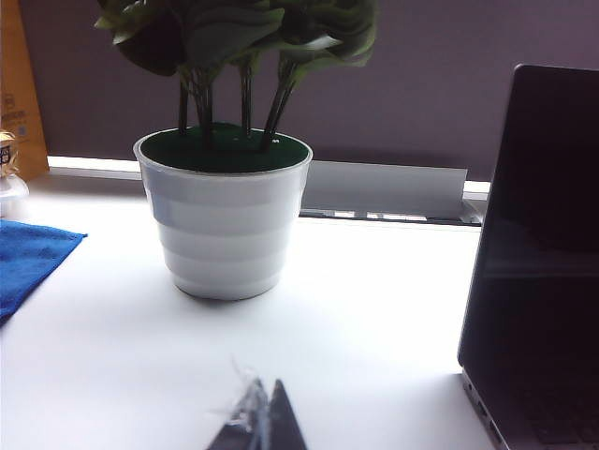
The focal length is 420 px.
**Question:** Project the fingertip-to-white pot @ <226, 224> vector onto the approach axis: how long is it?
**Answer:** 244 mm.

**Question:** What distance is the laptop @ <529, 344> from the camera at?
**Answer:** 312 mm.

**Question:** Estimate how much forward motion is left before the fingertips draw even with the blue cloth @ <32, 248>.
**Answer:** 312 mm.

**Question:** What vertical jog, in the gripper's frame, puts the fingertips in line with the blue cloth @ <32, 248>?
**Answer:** Down 158 mm.

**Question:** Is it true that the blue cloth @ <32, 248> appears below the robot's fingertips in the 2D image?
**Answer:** No.

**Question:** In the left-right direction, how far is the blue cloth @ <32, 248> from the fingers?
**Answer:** Left 282 mm.

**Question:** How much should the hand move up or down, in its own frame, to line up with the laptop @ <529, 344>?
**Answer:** Down 148 mm.

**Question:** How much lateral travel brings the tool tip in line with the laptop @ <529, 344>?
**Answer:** Right 170 mm.

